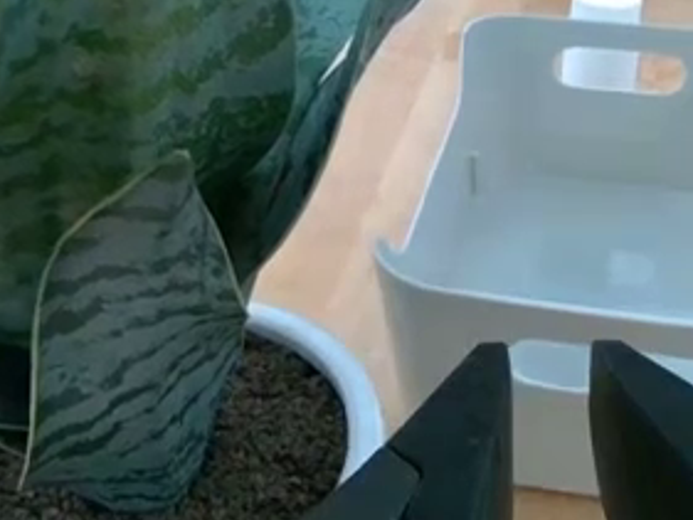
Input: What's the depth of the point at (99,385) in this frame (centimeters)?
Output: 12.1 centimeters.
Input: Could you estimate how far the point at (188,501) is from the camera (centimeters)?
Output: 17.0 centimeters.
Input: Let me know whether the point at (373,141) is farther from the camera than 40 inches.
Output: No.
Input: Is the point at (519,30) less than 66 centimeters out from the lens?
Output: Yes.
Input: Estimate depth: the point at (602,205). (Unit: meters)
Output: 0.353 meters.
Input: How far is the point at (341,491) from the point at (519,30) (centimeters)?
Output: 30.3 centimeters.
